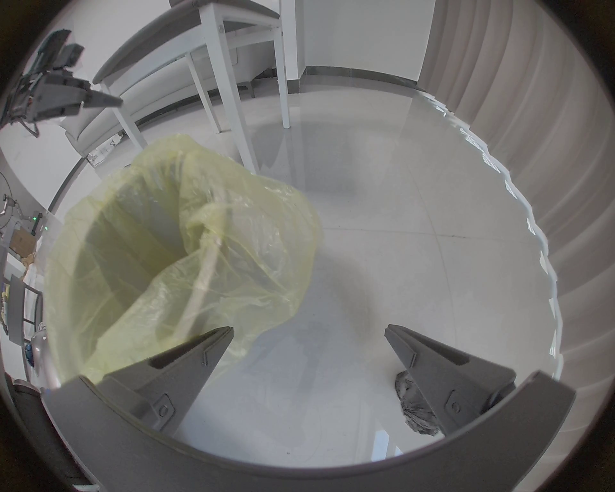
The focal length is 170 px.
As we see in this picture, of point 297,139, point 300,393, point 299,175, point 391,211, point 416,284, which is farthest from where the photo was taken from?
point 297,139

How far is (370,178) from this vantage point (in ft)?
1.387

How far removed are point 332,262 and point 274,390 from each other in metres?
0.250

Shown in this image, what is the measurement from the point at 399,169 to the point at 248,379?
0.638 meters

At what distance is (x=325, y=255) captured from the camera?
0.324 metres

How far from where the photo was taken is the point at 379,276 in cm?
30.0

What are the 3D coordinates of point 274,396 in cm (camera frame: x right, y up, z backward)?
(-5.4, -24.7, -21.1)

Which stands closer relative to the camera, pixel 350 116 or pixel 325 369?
pixel 325 369

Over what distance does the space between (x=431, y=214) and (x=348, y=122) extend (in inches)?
20.69

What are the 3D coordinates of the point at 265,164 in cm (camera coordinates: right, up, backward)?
(-12.9, 24.7, -46.2)

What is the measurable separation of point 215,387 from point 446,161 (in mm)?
953

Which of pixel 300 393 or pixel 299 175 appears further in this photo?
pixel 299 175

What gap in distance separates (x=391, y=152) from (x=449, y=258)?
1.295 ft

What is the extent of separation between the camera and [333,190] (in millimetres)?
401

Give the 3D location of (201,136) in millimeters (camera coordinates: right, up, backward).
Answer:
(-498, 515, -606)

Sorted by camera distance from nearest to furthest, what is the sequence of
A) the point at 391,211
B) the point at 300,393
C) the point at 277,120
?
the point at 300,393, the point at 391,211, the point at 277,120

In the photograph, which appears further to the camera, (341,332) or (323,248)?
(323,248)

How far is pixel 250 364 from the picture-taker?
237 mm

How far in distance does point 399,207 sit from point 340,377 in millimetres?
387

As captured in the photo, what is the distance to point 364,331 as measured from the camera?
25.7 centimetres

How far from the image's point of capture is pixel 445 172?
449 mm

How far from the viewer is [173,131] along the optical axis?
0.699 metres

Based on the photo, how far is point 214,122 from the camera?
0.576 meters
